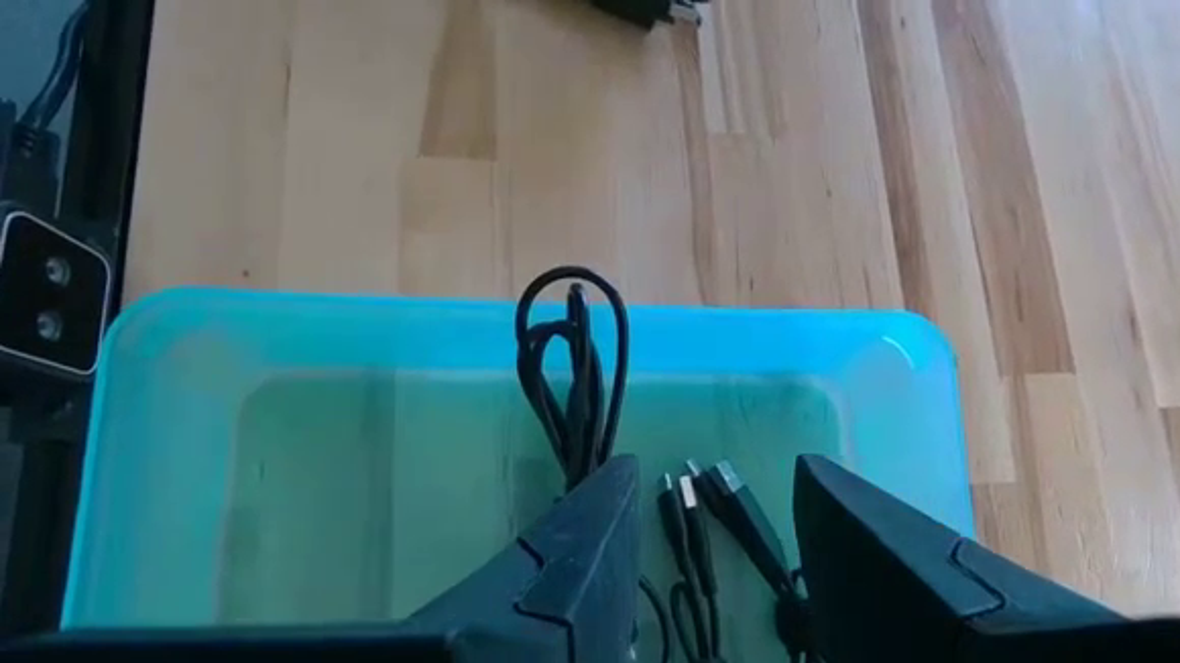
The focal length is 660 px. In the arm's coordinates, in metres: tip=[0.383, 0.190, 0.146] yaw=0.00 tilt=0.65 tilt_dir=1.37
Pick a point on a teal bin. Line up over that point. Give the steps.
Teal bin: pixel (184, 409)
Spot straight below the gripper: (633, 519)
Error right in the picture ≈ -0.149 m
Error up in the picture ≈ 0.031 m
Picture right, in the arm's axes = (cos(yaw), sin(yaw)) = (cos(0.00), sin(0.00)) = (1.000, 0.000)
Picture up, in the arm's axes = (-sin(yaw), cos(yaw)) = (0.000, 1.000)
Move = error right * picture right + error up * picture up = -0.149 * (1.000, 0.000) + 0.031 * (0.000, 1.000) = (-0.149, 0.031) m
Goal = tip + move = (0.383, 0.190) + (-0.149, 0.031) = (0.234, 0.221) m
Distance to move = sqrt((-0.149)^2 + 0.031^2) = 0.152 m
Lined up before moving (within 0.02 m)? 0.152 >= 0.02, so no
